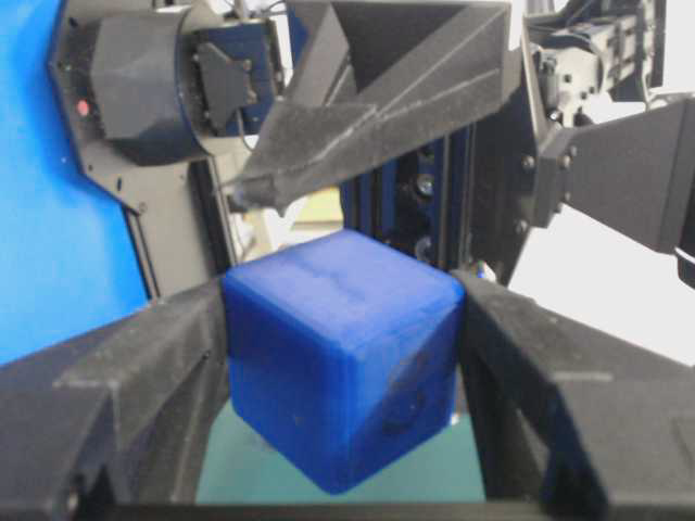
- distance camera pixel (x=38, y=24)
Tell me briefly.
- Its depth is about 20.1 inches.
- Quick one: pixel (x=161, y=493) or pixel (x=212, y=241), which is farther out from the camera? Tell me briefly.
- Pixel (x=212, y=241) is further away.
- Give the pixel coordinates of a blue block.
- (x=338, y=359)
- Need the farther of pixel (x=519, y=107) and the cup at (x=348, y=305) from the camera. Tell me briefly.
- I can't find the cup in this picture.
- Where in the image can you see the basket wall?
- I can't find the basket wall in this picture.
